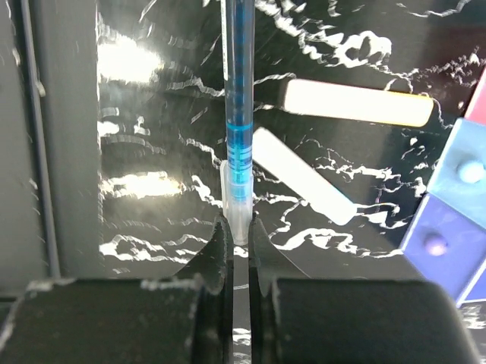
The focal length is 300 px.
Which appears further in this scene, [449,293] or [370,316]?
[449,293]

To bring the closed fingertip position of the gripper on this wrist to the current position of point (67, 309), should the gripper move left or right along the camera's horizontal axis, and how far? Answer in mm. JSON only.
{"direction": "left", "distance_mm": 17}

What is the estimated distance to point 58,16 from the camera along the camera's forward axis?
6.86 inches

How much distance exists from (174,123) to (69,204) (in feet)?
0.343

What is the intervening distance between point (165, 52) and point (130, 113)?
1.88 inches

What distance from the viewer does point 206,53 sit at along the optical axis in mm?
198

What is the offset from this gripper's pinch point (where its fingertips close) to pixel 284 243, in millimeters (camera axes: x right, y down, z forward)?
(39, 37, 137)

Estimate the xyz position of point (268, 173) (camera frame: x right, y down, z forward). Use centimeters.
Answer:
(1.9, -1.0, 24.8)

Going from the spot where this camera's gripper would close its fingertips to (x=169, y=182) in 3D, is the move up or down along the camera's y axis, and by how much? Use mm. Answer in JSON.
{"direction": "up", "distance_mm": 22}

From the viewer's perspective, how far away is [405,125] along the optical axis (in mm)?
254

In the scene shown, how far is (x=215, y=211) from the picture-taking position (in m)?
0.255

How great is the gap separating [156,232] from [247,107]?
0.180 metres

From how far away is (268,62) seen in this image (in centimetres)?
20.9

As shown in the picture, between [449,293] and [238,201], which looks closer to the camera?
[238,201]

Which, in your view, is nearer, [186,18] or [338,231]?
[186,18]

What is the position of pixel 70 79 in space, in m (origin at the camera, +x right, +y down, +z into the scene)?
(-0.113, -0.068, 0.190)

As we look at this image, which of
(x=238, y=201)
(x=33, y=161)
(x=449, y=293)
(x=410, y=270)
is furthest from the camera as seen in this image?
(x=410, y=270)

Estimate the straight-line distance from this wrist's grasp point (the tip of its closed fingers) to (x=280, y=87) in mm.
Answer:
118

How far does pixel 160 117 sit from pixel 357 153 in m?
0.166

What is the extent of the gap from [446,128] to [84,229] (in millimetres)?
323

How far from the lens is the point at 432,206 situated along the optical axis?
0.284 m

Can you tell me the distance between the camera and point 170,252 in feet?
0.869

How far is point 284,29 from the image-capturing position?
0.201m

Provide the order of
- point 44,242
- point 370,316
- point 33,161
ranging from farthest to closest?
point 44,242, point 33,161, point 370,316

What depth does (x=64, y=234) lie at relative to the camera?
0.779 ft

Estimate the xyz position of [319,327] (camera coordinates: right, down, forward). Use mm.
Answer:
(8, 15, 30)

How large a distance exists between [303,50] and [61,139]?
18.0 cm
